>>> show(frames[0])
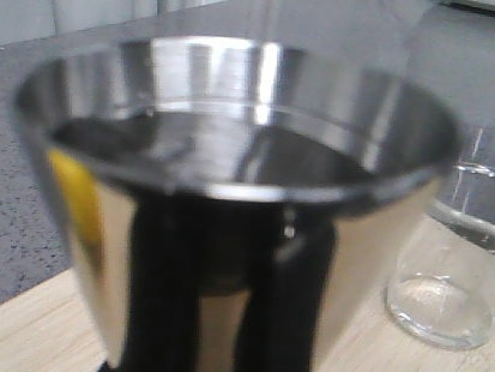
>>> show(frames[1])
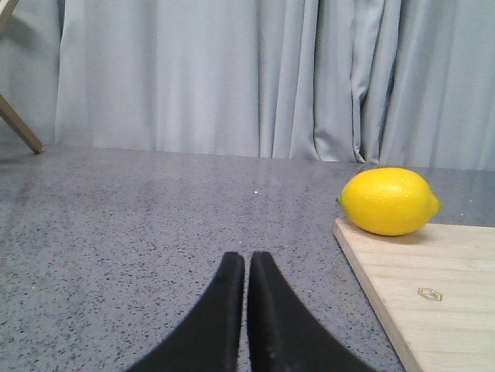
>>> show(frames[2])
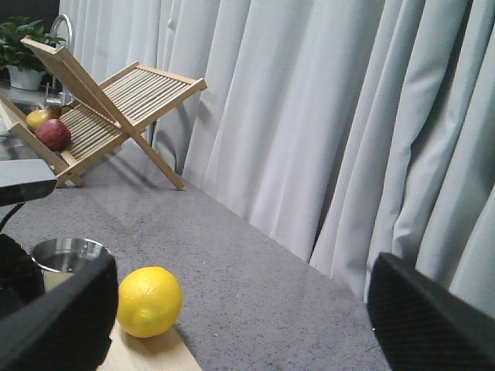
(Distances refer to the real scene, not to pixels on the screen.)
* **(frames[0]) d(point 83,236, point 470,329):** 23.2 cm
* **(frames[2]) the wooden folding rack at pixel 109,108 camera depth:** 76.7 cm
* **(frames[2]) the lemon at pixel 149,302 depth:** 34.8 cm
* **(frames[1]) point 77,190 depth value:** 48.7 cm
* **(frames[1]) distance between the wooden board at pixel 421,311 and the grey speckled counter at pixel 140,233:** 25.9 cm
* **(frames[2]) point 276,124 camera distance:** 80.5 cm
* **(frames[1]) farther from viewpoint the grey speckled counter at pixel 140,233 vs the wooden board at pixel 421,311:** The grey speckled counter
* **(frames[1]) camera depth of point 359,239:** 36.1 cm
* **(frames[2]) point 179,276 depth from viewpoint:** 54.1 cm
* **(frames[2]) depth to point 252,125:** 80.8 cm
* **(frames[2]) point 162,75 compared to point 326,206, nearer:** Point 326,206
